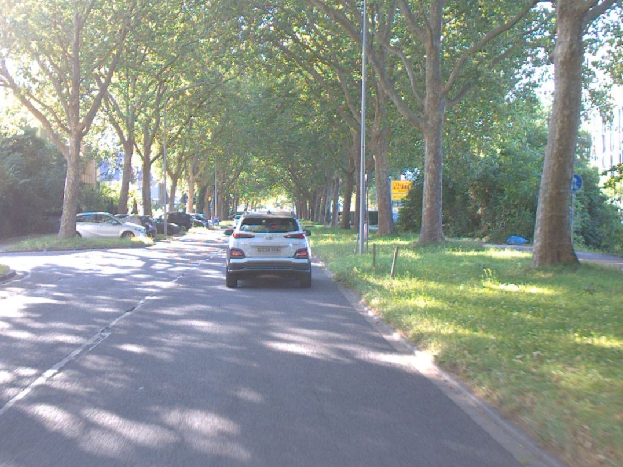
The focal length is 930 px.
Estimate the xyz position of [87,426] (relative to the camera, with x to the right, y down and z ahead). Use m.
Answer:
(-1.58, 1.29, 6.55)

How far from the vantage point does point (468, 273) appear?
19276 millimetres

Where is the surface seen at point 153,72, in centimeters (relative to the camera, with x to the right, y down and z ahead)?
(-962, -934, 5613)

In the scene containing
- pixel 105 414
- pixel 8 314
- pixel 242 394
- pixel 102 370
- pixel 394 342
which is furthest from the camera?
pixel 8 314

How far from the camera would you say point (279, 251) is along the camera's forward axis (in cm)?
1887

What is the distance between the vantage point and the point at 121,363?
934 centimetres

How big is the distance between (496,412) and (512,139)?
47.2m

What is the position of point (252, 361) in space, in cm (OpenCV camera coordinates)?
(-60, 123, 944)

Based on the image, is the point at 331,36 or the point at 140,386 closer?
the point at 140,386

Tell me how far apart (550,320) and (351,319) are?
115 inches

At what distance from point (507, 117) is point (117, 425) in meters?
47.0

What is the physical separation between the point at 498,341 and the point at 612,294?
5.12m

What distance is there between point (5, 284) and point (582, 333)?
1285cm

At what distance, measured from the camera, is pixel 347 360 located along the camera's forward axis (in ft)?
32.1

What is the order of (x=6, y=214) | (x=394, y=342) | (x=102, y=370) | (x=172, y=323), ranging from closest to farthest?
1. (x=102, y=370)
2. (x=394, y=342)
3. (x=172, y=323)
4. (x=6, y=214)

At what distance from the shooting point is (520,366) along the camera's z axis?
8.42 metres

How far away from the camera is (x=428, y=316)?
482 inches

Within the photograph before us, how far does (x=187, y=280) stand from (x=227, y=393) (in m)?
13.3

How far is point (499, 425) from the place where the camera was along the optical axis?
23.0 feet

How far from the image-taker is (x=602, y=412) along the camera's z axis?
6544 millimetres

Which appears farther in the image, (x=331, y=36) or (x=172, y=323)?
(x=331, y=36)

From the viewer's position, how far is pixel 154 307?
14.8 metres

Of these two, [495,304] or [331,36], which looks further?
[331,36]
